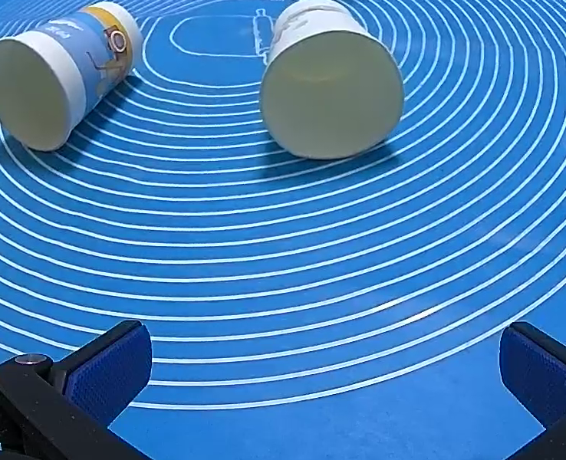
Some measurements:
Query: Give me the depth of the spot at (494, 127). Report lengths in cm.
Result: ~29.4cm
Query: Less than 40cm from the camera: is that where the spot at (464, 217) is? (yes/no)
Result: yes
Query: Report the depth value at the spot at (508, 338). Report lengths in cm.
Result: ~13.0cm
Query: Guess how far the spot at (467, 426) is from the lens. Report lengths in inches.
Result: ~7.2in
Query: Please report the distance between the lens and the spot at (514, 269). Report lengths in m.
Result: ~0.228m
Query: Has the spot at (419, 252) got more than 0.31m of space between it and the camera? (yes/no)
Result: no
